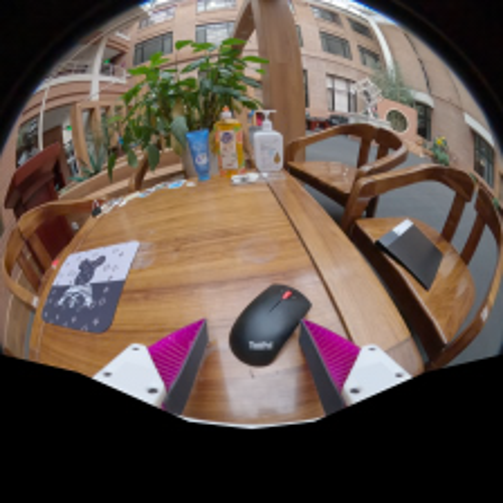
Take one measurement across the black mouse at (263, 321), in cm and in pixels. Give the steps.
Actual size ≈ 5.2 cm
Endpoints: (244, 308), (287, 338)
Apparent size = √((287 − 244)² + (338 − 308)²) = 52 px
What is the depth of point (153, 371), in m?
0.075
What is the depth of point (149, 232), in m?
0.369
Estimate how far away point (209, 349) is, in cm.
18.6
